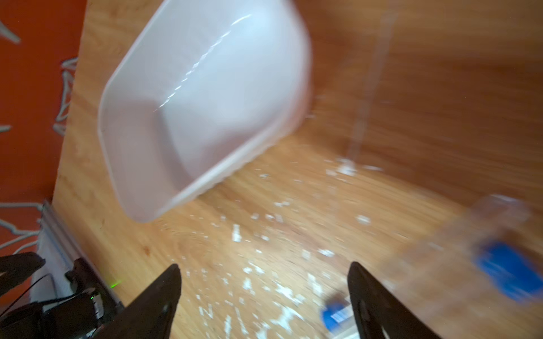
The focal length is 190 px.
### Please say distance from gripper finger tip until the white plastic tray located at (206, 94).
0.212 m

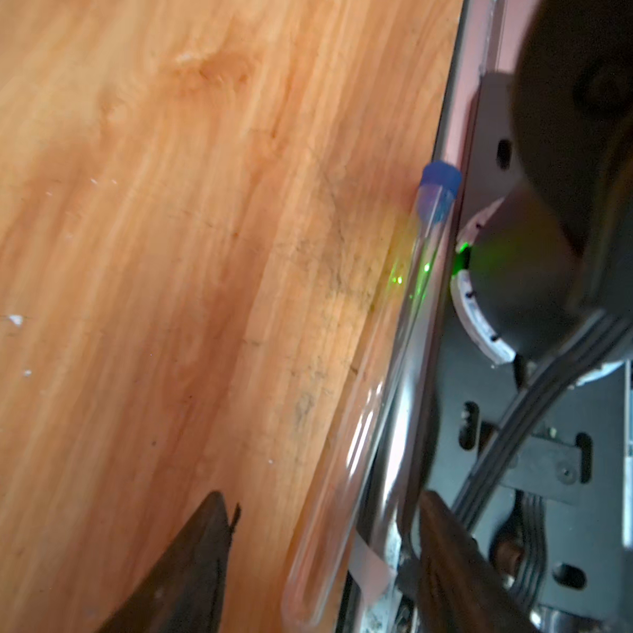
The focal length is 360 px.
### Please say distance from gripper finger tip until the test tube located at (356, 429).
0.039 m

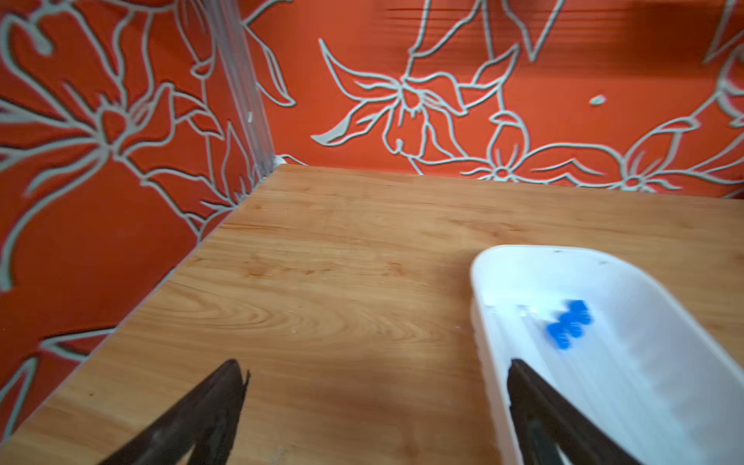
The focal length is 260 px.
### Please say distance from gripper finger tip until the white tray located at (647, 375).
0.281 m

